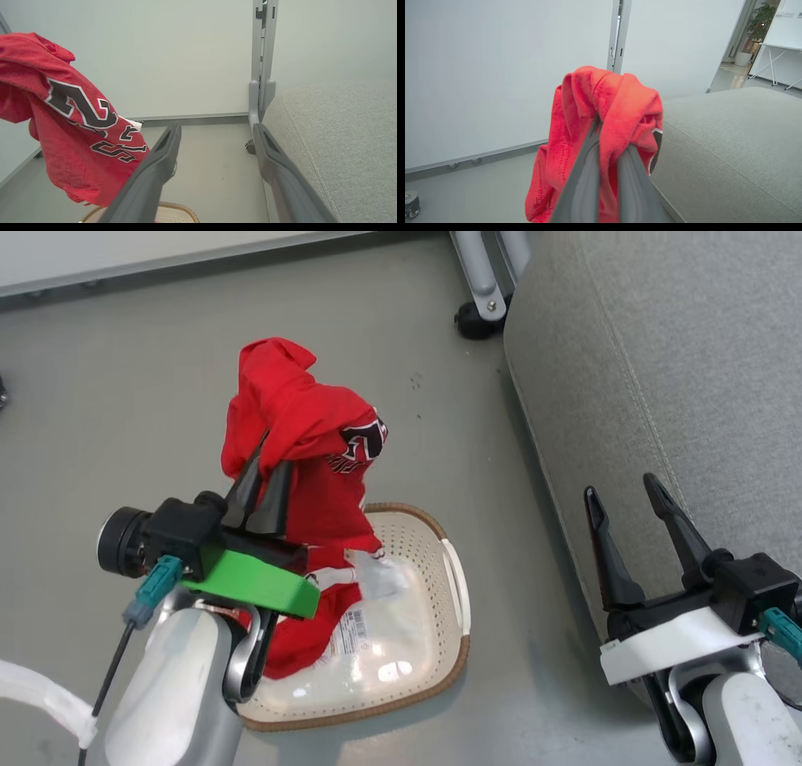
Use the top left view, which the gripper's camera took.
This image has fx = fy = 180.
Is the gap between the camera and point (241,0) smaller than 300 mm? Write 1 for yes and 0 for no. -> 0
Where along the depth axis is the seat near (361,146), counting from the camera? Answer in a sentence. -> The camera is separated from the seat near (361,146) by 247 mm.
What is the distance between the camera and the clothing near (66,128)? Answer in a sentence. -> By my estimate, the clothing near (66,128) is 218 mm from the camera.
